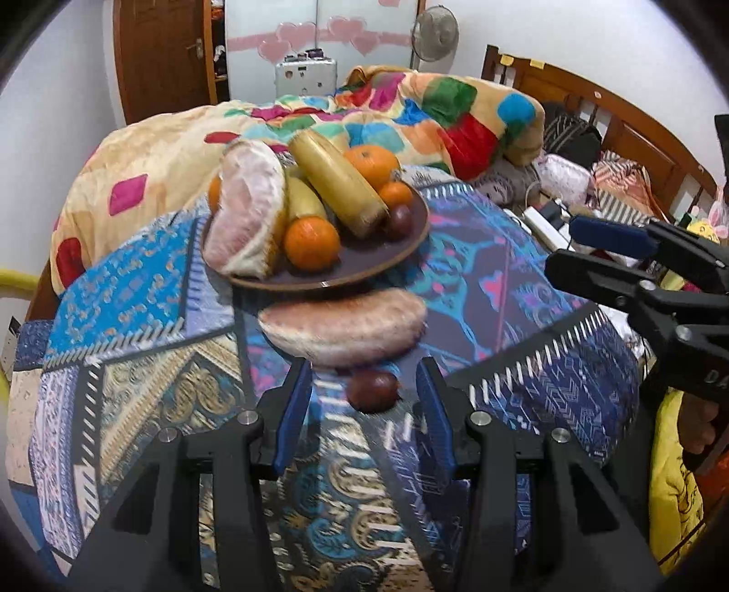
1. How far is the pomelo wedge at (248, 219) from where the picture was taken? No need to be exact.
Close to 17cm.
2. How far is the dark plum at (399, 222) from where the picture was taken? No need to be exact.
Close to 20cm.
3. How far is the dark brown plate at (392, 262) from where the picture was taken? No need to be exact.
Close to 18cm.
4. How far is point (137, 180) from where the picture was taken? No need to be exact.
Close to 37cm.
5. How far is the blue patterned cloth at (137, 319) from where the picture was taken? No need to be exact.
Close to 17cm.
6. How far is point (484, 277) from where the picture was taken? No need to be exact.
Close to 21cm.
